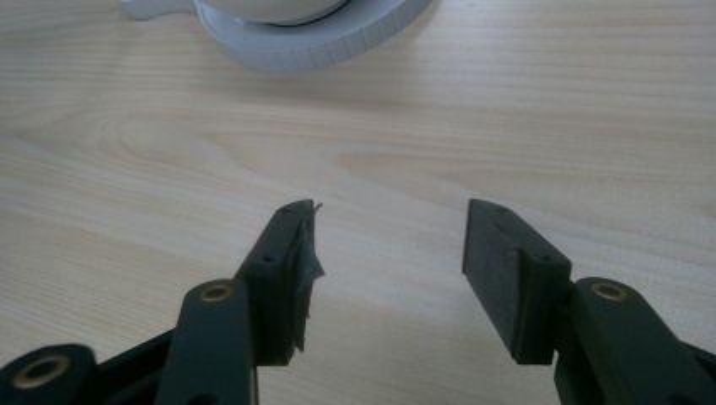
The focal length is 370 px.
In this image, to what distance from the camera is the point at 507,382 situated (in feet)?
0.397

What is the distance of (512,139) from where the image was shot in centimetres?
16.1

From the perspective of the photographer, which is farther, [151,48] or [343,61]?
[151,48]

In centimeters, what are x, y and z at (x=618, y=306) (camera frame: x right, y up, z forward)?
(4.5, -1.8, 6.2)

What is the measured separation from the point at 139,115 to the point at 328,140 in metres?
0.134

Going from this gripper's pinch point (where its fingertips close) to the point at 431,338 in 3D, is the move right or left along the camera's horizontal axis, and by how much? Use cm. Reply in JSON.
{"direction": "right", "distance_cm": 1.8}

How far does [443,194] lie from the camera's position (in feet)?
0.514

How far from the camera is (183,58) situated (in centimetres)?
24.7

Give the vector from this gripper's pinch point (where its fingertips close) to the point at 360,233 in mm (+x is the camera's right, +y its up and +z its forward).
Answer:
(-7, -7, 46)

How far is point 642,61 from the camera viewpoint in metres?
0.162

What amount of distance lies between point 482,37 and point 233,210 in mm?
155

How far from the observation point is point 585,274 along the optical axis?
130mm

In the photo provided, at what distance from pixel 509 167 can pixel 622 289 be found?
0.095 meters

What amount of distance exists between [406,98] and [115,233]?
0.547 feet

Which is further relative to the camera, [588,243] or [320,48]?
[320,48]

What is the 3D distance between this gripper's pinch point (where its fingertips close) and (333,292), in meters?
0.051

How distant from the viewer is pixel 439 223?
151 millimetres

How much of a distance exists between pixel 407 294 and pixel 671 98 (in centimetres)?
13.6

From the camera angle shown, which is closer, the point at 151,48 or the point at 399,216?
the point at 399,216

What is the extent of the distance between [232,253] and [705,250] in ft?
0.596

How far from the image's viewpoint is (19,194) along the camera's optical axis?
22.4 cm

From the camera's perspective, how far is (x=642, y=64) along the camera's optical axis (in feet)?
0.530

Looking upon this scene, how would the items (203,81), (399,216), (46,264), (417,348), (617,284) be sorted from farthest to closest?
(203,81)
(46,264)
(399,216)
(417,348)
(617,284)

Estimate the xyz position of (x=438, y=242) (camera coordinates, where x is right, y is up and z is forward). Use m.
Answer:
(0.033, -0.016, 0.148)

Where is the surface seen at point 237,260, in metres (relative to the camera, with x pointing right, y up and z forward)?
(-0.055, -0.027, 0.167)

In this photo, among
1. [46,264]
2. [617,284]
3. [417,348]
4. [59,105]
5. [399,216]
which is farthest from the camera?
[59,105]

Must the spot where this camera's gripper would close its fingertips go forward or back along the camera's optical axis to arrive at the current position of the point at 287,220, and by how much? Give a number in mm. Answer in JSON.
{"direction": "back", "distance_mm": 22}
